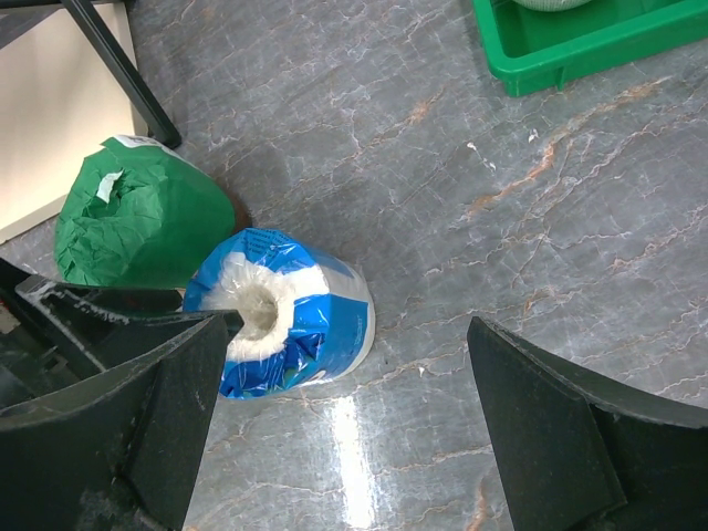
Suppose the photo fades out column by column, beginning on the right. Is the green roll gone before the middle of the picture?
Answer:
no
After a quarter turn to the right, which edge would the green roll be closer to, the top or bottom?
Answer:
top
